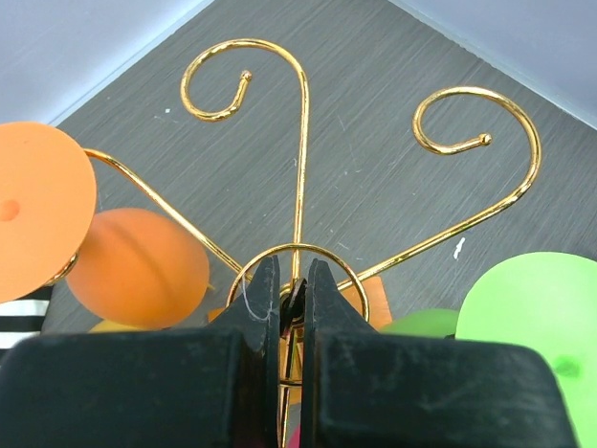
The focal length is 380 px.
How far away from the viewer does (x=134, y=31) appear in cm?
58.2

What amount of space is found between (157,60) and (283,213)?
329 mm

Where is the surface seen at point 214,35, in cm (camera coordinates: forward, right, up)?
(60.2, -13.5, 30.4)

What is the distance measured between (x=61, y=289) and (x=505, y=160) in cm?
62.1

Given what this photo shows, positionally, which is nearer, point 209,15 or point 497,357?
point 497,357

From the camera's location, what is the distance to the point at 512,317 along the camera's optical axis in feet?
0.407

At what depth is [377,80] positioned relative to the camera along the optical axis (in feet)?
1.871

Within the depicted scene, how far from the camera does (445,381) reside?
0.032 meters

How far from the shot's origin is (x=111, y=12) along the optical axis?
53.6 centimetres

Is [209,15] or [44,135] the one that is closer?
[44,135]

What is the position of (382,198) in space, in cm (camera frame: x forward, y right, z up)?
(50.8, 11.3, 3.4)

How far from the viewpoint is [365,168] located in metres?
0.523

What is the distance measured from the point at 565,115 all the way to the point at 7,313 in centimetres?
80.3

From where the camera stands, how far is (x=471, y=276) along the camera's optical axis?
473mm

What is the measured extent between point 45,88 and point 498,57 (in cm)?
68.5

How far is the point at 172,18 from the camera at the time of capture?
611 millimetres

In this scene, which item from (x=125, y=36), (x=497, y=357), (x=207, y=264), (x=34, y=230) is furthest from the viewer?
(x=125, y=36)

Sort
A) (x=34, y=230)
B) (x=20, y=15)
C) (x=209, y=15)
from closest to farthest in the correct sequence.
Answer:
(x=34, y=230)
(x=20, y=15)
(x=209, y=15)

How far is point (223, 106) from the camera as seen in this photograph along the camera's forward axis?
556mm

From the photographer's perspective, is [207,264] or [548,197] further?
[548,197]

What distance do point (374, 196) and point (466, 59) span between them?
0.281 m

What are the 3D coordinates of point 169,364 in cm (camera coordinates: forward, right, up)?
(3.3, -1.1, -1.2)

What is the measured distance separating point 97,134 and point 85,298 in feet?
1.366
